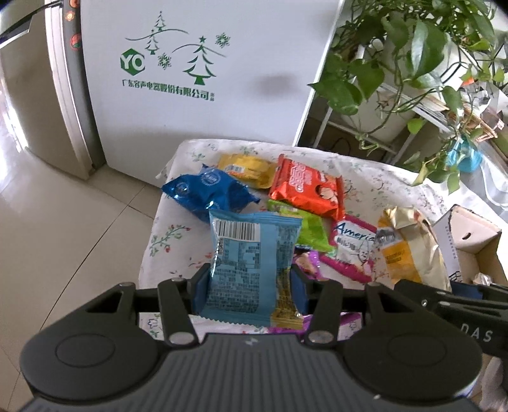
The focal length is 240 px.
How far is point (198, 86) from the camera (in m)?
0.35
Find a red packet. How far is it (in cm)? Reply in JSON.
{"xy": [305, 188], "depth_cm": 29.5}
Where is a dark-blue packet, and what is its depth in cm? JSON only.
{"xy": [212, 189], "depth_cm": 23.3}
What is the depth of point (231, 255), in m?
0.14
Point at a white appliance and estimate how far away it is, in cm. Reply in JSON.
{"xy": [173, 70], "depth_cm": 34.0}
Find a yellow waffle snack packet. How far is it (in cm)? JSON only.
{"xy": [404, 236], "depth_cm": 14.3}
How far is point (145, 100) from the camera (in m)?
0.41
